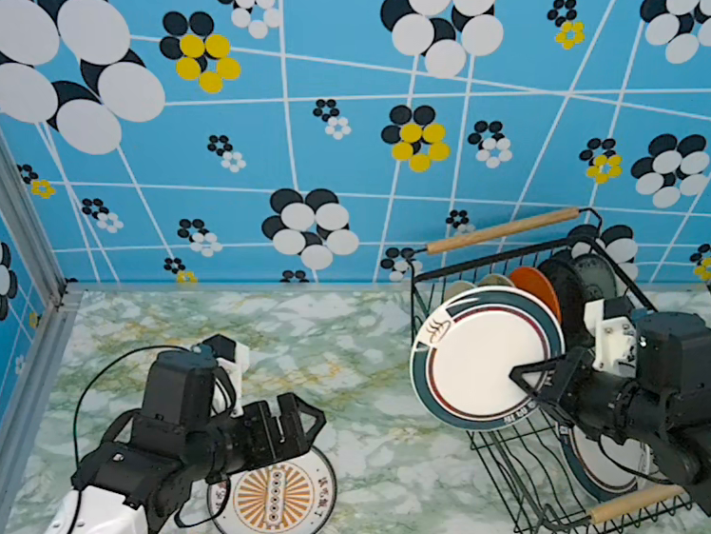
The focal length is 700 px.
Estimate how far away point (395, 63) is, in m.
0.958
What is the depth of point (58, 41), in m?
0.930
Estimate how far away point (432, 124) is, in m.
1.037
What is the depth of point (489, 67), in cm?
96.5
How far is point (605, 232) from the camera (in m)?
1.182
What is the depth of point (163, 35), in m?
0.926
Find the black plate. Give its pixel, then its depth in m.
(563, 273), 1.039 m
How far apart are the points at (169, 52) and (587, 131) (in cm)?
61.1
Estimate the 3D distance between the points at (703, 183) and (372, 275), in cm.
55.5
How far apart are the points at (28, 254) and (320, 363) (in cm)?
53.7
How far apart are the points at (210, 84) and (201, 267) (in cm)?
35.7
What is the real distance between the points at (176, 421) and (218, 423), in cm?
7.5
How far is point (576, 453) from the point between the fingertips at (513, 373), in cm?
26.3
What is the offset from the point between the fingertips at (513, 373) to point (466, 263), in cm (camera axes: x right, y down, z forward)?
-1.0, -15.8, 25.6
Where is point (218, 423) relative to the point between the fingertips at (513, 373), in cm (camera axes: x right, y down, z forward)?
-31.7, 4.4, -11.6
